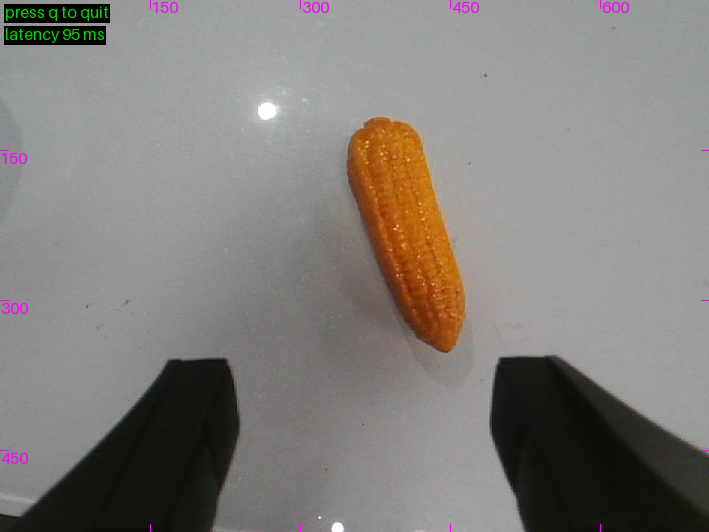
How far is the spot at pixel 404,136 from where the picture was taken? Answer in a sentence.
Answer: The camera sees the spot at pixel 404,136 at a depth of 12.1 inches.
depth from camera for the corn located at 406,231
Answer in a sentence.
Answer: The range from the camera to the corn located at 406,231 is 11.5 inches.
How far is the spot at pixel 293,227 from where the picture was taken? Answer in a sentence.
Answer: The depth at the spot at pixel 293,227 is 13.3 inches.
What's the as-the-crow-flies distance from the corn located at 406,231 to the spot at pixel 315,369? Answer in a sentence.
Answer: The estimated distance from the spot at pixel 315,369 to the corn located at 406,231 is 3.8 inches.
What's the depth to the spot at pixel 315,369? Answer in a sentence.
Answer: In camera coordinates, the spot at pixel 315,369 has a depth of 12.3 inches.
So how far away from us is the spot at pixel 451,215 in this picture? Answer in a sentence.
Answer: Seen from the camera, the spot at pixel 451,215 lies at a depth of 13.2 inches.
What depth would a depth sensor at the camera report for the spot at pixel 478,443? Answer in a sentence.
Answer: Seen from the camera, the spot at pixel 478,443 lies at a depth of 11.7 inches.
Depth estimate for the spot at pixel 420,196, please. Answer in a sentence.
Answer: The depth of the spot at pixel 420,196 is 11.7 inches.
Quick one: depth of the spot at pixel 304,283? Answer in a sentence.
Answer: The z-distance from the camera to the spot at pixel 304,283 is 12.9 inches.
